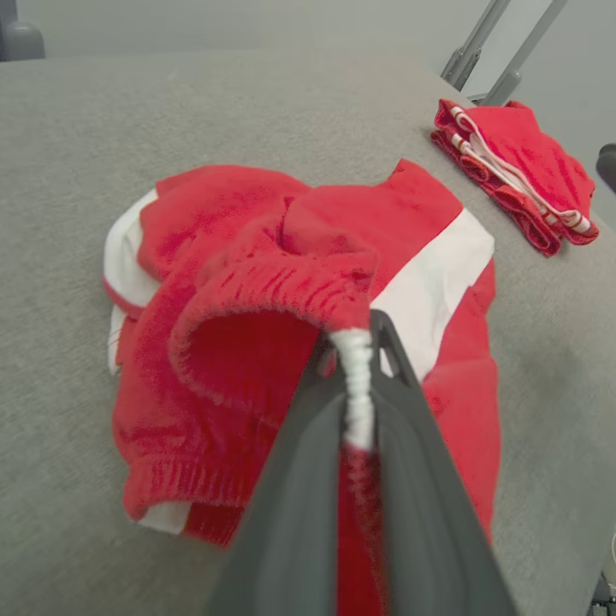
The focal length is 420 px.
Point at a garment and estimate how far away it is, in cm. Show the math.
Pixel: (515, 161)
Edges: (467, 109), (592, 240)
Apparent span = √((592 − 467)² + (240 − 109)²) = 181 px
Actual span ≈ 17.8 cm
Depth = focal length × actual span / apparent span = 420 × 17.8 / 181 = 41.3 cm
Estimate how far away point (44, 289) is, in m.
0.181
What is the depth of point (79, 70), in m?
0.286
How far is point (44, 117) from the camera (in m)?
0.244
